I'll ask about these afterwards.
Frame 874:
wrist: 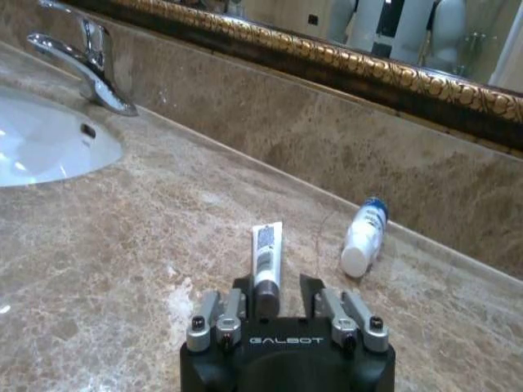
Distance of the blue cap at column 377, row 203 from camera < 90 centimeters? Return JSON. {"result": true}
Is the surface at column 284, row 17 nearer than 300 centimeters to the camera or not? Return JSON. {"result": true}
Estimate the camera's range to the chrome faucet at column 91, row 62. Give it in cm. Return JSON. {"result_cm": 51.5}
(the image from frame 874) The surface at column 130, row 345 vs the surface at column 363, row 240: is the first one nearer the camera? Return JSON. {"result": true}
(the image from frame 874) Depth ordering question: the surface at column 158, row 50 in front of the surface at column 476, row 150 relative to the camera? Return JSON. {"result": false}
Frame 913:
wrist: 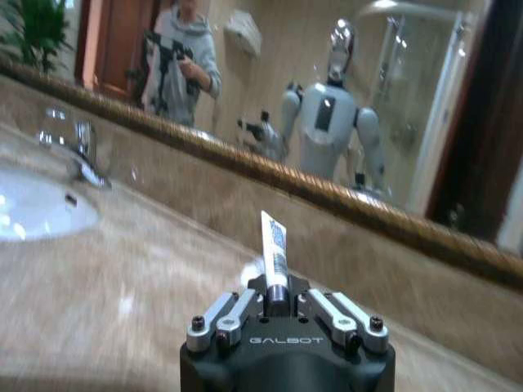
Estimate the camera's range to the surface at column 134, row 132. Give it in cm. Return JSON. {"result_cm": 76.4}
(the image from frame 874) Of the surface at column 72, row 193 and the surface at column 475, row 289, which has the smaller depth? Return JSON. {"result": "surface at column 72, row 193"}
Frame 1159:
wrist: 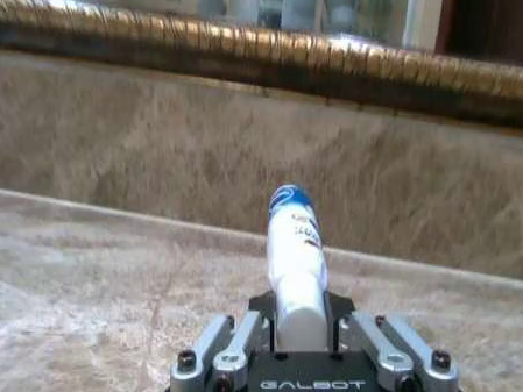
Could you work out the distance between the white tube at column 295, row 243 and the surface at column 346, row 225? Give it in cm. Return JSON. {"result_cm": 21.3}
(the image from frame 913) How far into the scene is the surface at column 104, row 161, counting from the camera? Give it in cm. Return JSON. {"result_cm": 80.6}
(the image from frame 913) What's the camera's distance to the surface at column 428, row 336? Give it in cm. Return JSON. {"result_cm": 53.8}
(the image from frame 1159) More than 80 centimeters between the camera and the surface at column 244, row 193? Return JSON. {"result": false}
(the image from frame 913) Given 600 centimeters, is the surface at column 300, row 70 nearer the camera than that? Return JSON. {"result": true}
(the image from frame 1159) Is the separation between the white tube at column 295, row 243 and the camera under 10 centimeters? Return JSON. {"result": false}
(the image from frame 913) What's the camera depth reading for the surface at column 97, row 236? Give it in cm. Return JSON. {"result_cm": 50.4}
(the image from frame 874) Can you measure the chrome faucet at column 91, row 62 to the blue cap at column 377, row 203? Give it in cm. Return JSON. {"result_cm": 55.0}
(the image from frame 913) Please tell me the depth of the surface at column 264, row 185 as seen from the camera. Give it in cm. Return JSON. {"result_cm": 63.9}
